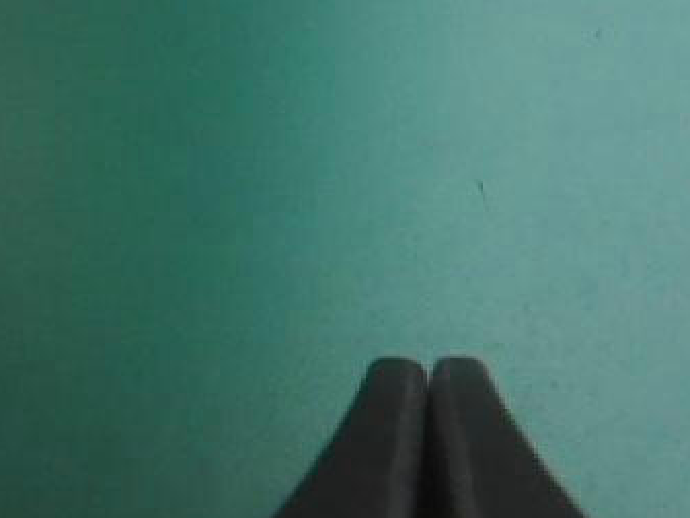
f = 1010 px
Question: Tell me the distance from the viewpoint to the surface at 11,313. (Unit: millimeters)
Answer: about 444 mm

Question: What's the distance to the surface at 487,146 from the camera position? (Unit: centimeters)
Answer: about 43.4 cm

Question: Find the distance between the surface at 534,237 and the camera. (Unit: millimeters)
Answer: about 415 mm

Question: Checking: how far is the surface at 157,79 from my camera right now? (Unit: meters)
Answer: about 0.478 m

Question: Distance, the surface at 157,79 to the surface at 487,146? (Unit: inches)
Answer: about 6.3 in

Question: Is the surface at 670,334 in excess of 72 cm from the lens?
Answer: no

